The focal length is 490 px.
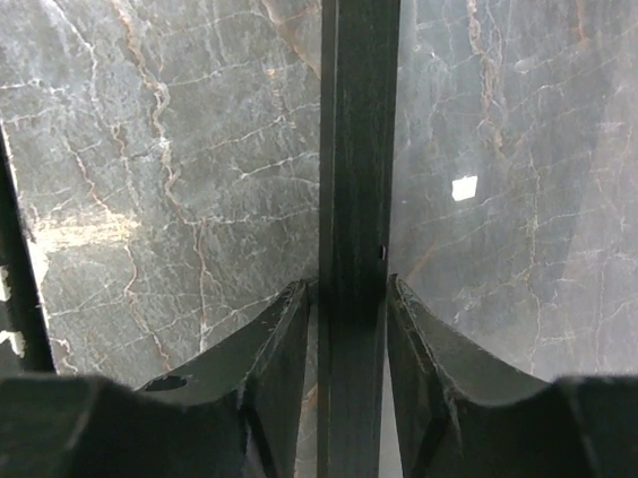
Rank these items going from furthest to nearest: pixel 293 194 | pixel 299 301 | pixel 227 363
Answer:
1. pixel 293 194
2. pixel 299 301
3. pixel 227 363

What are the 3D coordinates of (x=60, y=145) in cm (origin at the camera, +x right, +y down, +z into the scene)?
(-6.6, -2.4, 13.0)

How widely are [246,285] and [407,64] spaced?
8.3 cm

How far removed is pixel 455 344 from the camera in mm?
91

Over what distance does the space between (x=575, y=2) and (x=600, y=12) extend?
0.42 inches

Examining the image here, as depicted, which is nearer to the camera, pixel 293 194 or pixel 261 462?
pixel 261 462

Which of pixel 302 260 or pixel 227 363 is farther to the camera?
pixel 302 260

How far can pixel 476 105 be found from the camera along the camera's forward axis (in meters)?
0.154

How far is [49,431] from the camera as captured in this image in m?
0.033

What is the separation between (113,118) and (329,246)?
0.220 feet

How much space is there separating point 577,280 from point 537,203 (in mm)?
38

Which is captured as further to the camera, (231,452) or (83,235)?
(83,235)

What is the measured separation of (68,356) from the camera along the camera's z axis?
144 mm

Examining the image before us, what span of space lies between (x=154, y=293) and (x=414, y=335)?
82 mm

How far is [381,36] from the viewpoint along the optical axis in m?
0.130

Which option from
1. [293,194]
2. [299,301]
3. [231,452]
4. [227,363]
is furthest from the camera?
[293,194]

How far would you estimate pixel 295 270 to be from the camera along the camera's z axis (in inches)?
6.03

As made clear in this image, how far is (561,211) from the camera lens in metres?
0.172

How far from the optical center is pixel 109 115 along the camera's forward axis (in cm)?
13.1

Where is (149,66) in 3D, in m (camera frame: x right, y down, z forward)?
(-0.044, -0.045, 0.130)

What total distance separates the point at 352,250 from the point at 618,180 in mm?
110

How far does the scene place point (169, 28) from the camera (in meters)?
0.129

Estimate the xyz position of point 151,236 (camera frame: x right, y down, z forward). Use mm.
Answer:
(-47, -1, 141)
